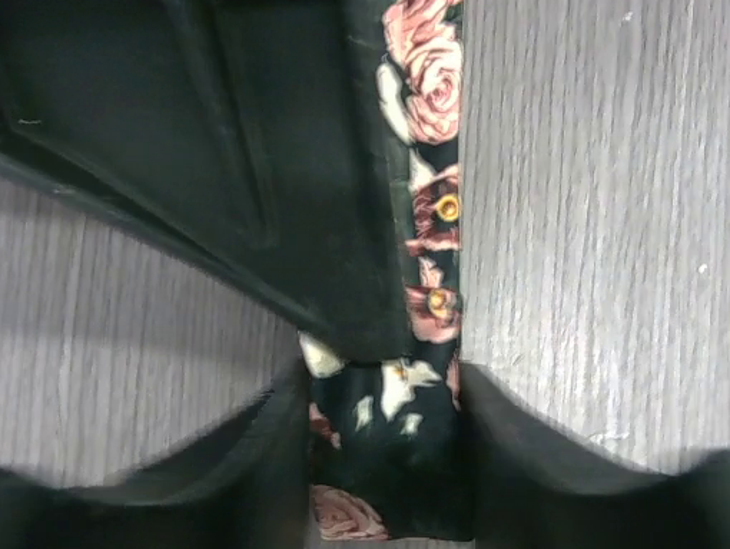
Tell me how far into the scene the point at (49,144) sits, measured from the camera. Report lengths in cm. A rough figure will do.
9 centimetres

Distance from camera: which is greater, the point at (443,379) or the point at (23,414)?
the point at (23,414)

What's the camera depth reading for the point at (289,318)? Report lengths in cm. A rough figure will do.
11 centimetres

